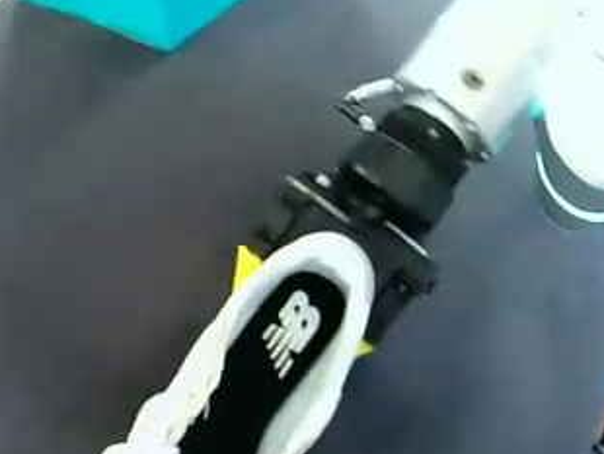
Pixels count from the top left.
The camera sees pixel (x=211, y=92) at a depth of 40 centimeters.
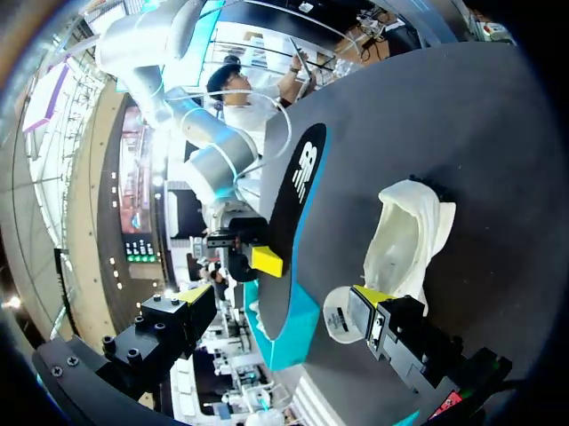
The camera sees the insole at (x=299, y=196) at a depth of 17 centimeters.
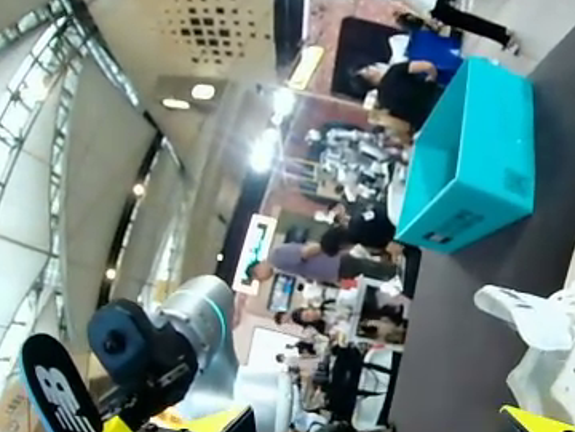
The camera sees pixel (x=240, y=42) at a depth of 523 centimeters.
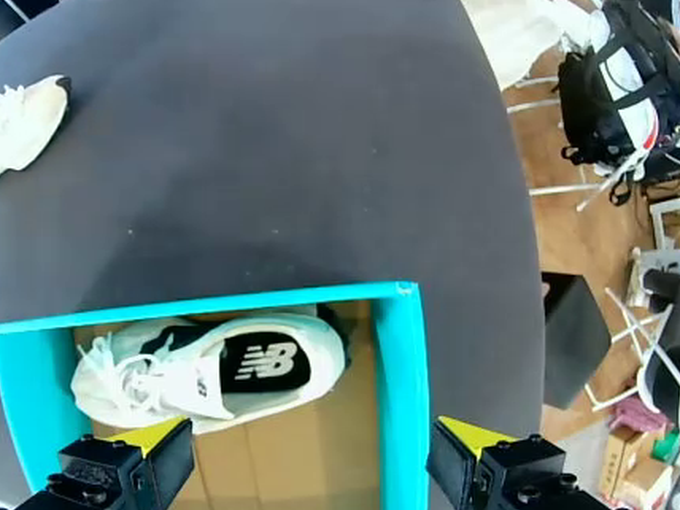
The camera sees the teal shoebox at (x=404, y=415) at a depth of 25 centimeters.
